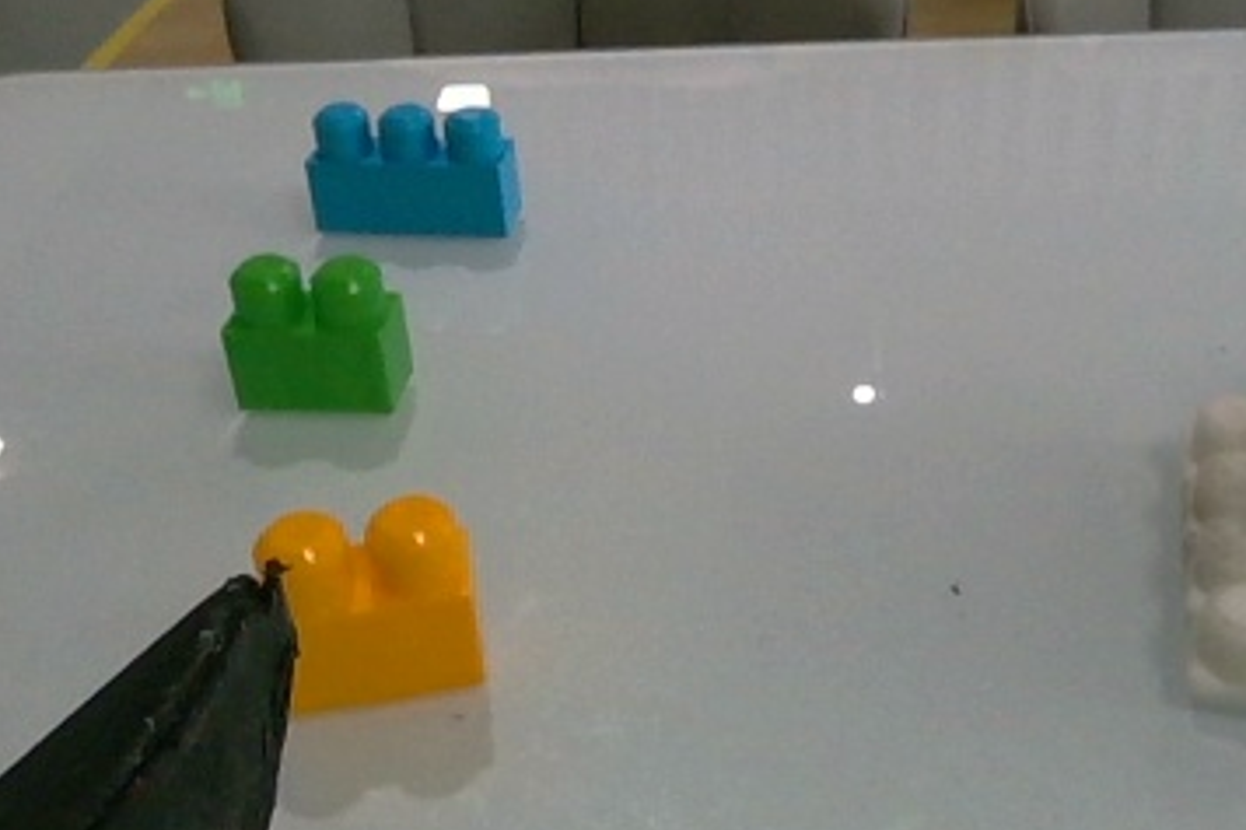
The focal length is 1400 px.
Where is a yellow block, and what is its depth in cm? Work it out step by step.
Position in the image: (372, 600)
Edge pixels: (362, 537), (388, 703)
Apparent size = √((388 − 362)² + (703 − 537)²) = 168 px
Actual size ≈ 5.2 cm
Distance from the camera = focal length × actual size / apparent size = 1400 × 5.2 / 168 = 43.3 cm
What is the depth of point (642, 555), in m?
0.48
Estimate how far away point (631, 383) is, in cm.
57.1
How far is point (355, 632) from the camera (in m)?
0.41
